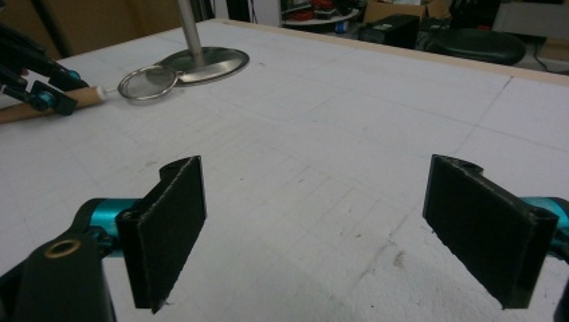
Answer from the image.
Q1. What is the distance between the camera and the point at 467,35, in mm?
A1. ~1100mm.

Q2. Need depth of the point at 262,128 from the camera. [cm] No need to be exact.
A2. ~28cm.

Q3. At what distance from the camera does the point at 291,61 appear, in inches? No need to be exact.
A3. ~16in.

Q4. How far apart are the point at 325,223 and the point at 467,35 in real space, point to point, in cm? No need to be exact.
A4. ~125cm.

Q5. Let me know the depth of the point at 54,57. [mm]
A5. ~1573mm.

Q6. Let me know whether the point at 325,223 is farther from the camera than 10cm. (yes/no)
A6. Yes.

